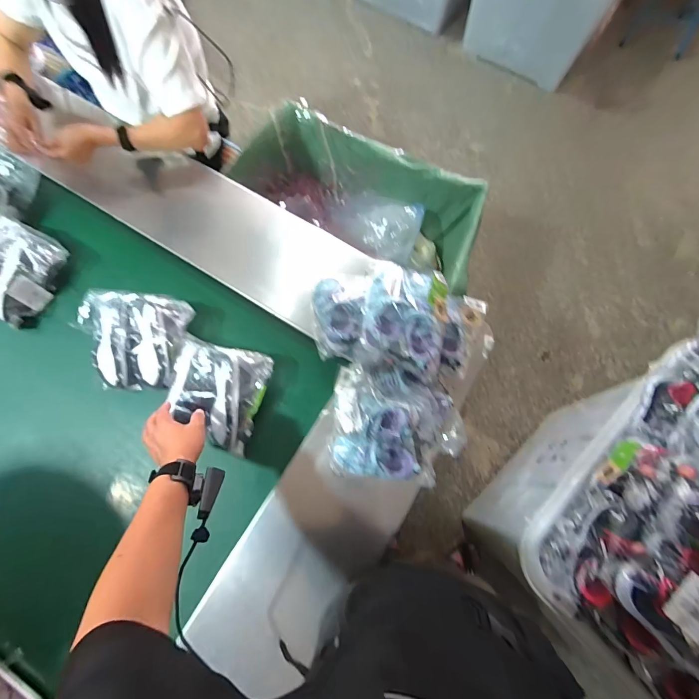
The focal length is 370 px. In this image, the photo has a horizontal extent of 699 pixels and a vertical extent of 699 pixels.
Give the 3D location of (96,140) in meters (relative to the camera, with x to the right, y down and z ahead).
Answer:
(-0.601, -0.496, 0.871)

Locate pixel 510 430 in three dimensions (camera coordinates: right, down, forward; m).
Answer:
(0.680, 0.342, 1.546)

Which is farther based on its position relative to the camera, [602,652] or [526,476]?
[526,476]

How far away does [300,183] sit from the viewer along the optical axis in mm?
1306

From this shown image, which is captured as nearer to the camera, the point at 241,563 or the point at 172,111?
the point at 241,563

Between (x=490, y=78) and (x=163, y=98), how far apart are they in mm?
1909

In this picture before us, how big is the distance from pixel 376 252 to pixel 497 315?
77.9cm

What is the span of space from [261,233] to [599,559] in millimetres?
1071

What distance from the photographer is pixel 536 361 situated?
5.262ft

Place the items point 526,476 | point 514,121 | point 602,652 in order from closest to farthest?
point 602,652, point 526,476, point 514,121

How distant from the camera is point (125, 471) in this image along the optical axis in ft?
2.477

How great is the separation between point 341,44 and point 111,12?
1.828 metres

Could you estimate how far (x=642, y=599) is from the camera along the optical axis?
588 mm

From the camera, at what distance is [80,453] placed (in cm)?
76.6

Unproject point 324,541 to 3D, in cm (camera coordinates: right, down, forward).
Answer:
(-4.8, 37.3, 71.0)

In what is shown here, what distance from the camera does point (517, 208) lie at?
5.925 feet

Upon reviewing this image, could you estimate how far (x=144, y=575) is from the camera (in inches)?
16.12

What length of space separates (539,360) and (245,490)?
1.377 meters

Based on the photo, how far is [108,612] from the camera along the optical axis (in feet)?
1.188

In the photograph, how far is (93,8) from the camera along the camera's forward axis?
0.746 m

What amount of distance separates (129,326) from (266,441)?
1.228 ft

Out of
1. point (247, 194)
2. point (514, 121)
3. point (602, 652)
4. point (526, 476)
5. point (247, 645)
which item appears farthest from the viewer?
point (514, 121)

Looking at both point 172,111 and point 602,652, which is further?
point 172,111
